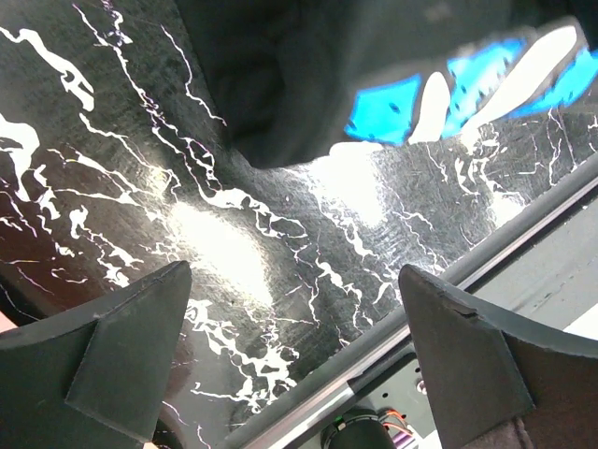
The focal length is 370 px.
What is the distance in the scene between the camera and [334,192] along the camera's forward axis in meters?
0.29

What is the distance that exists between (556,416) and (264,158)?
20.2cm

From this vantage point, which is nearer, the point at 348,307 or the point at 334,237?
the point at 334,237

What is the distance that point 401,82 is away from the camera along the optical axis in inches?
7.01

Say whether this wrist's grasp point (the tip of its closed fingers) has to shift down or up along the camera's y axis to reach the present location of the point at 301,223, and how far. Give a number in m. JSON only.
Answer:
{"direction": "up", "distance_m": 0.023}

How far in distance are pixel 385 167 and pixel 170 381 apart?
0.820ft

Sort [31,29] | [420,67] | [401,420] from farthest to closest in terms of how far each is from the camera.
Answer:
[401,420] > [31,29] > [420,67]

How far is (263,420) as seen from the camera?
13.72 inches

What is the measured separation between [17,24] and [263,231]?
0.20m

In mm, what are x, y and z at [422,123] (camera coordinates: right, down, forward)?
(67, -57, 200)

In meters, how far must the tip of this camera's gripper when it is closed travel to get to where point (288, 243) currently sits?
0.14

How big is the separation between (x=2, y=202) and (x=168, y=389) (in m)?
0.19

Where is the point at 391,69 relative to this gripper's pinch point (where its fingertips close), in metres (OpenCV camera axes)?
(0.045, -0.095, 0.023)

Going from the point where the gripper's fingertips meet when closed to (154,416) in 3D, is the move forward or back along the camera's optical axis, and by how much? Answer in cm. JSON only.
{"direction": "back", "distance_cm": 3.3}

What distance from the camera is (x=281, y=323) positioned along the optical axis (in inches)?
12.26

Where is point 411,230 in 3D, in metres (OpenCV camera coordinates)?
(0.096, 0.002, 0.314)

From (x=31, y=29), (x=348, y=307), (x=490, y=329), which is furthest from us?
(x=348, y=307)

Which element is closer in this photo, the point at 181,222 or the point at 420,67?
the point at 420,67

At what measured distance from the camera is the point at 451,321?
0.10 m

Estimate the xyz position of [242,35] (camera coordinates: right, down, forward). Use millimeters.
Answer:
(-37, -122, 229)

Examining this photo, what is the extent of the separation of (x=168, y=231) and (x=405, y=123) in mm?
178

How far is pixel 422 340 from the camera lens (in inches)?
4.98

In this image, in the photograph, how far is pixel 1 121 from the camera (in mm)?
221

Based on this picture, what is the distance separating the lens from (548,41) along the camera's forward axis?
20.0 cm

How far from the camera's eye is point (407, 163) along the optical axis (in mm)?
294

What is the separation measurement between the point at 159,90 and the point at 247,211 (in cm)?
10.1

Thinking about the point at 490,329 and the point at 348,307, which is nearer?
the point at 490,329
